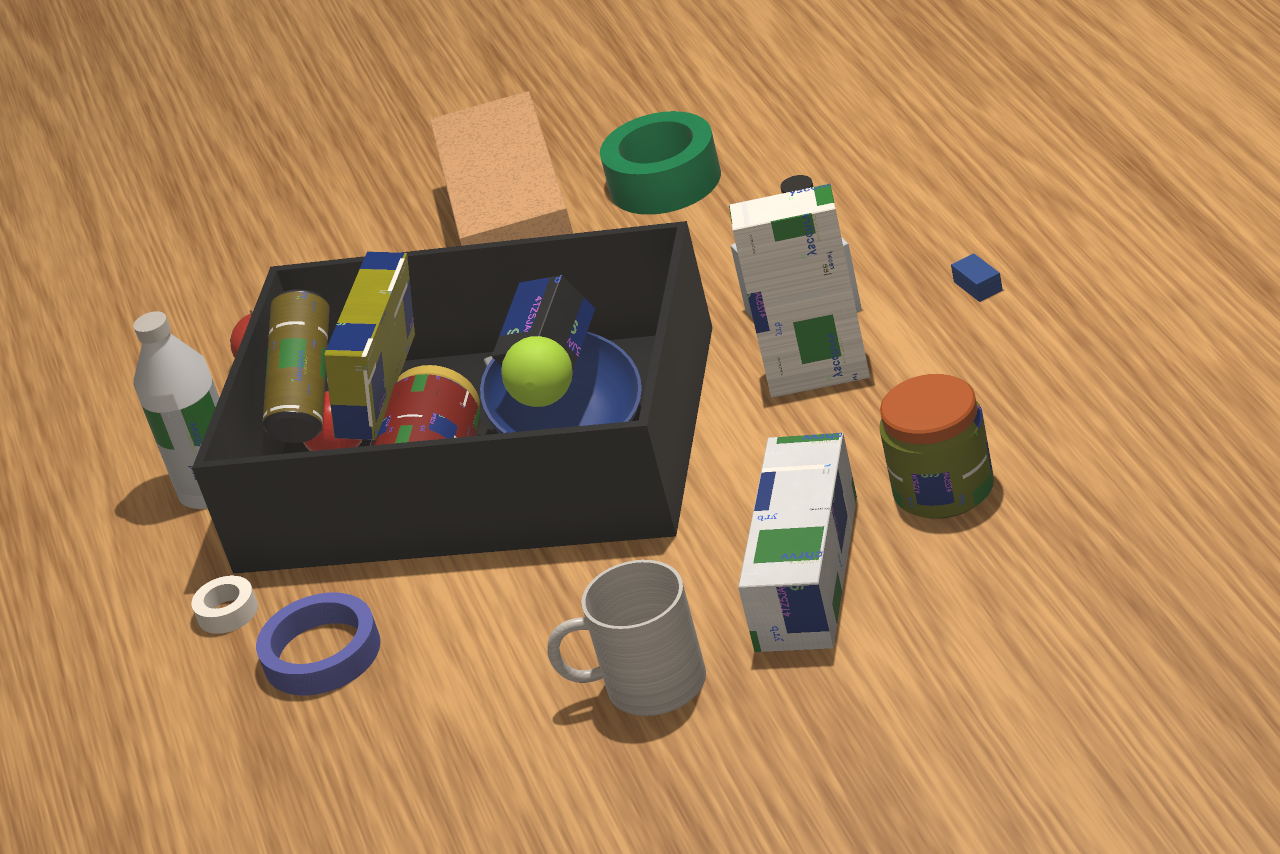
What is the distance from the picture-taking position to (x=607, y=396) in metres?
2.56

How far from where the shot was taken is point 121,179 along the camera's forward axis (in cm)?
310.4

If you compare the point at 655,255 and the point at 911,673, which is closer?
the point at 911,673

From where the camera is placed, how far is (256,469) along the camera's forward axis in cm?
242.1

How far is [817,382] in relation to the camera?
8.293ft

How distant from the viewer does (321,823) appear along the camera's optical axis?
222.0 cm

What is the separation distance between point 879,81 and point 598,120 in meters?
0.30

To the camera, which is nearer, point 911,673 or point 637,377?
point 911,673

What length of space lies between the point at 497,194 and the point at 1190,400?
71.1 cm

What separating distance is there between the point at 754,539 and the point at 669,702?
149 mm

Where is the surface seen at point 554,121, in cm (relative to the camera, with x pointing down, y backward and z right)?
(-32.3, -300.5, -9.0)

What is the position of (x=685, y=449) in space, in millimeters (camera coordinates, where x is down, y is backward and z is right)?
(20, -2477, 40)

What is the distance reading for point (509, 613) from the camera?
237.5cm

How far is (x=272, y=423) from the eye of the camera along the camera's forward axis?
251.7 centimetres

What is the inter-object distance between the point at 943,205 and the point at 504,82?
1.959 ft

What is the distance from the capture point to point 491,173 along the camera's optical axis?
2761 mm

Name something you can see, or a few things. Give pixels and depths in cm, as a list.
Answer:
- mug (637, 638): 219.0 cm
- bottle (174, 401): 251.3 cm

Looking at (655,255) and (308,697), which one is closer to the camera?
(308,697)
